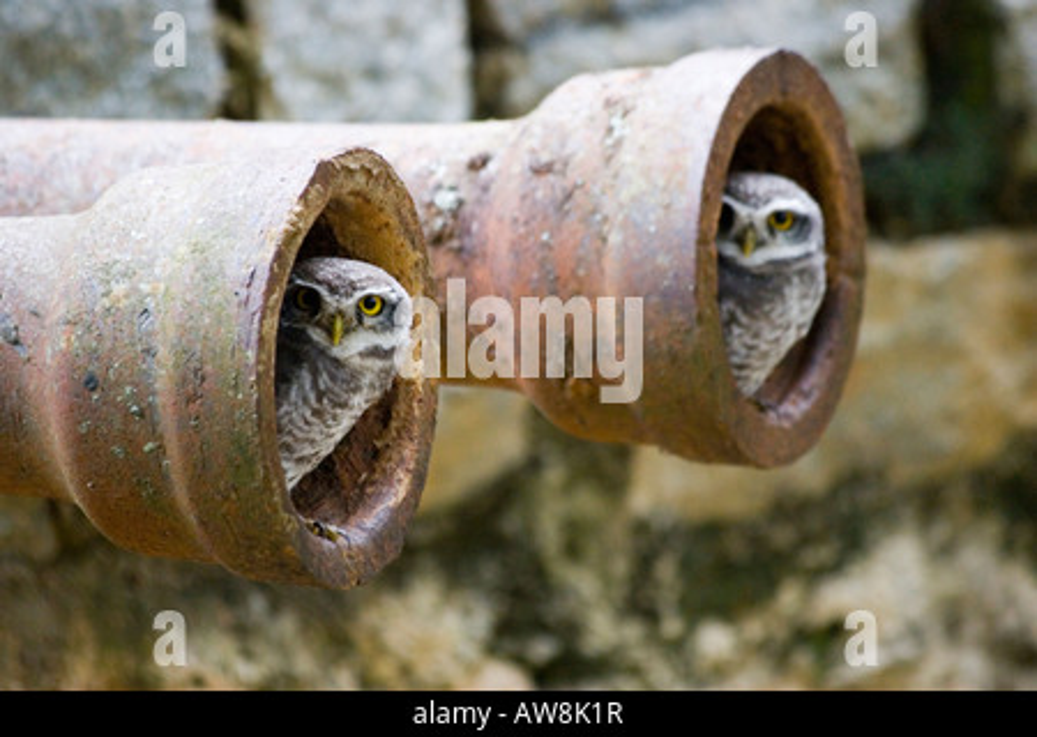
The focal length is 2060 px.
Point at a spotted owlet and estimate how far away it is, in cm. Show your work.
Position in the image: (335, 355)
Edge pixels: (291, 487), (362, 263)
Apparent size = sqrt((362 - 291)^2 + (487 - 263)^2) = 235 px
Physical size ≈ 11.5 cm
Depth = focal length * physical size / apparent size = 2060 * 11.5 / 235 = 100.8 cm
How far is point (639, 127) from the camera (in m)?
1.042
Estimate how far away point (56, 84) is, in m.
1.399
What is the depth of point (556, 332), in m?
1.066
